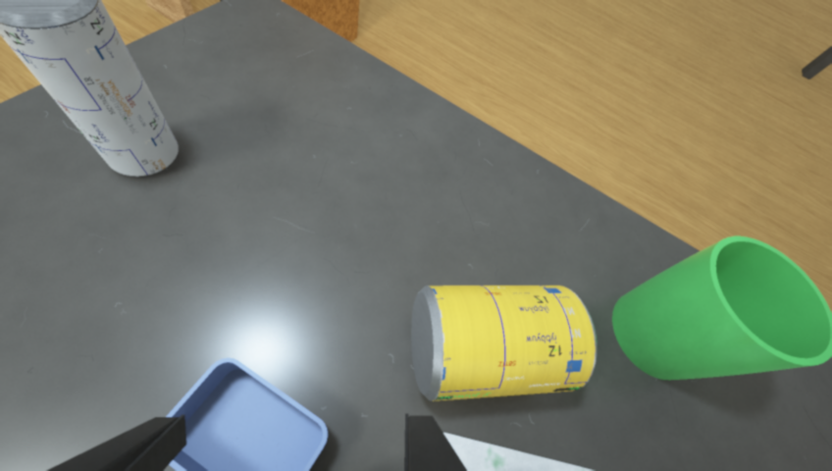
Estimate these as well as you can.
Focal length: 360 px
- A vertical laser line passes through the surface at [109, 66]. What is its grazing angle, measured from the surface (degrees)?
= 0
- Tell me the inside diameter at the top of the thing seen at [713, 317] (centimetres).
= 8
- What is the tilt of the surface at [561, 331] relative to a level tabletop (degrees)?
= 8
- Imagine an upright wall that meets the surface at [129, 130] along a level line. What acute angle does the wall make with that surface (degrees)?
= 0
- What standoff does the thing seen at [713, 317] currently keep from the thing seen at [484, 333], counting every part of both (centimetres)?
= 7
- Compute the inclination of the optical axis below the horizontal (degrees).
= 59
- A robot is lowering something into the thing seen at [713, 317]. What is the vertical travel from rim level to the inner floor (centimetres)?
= 10
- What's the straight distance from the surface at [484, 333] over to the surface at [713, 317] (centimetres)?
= 15
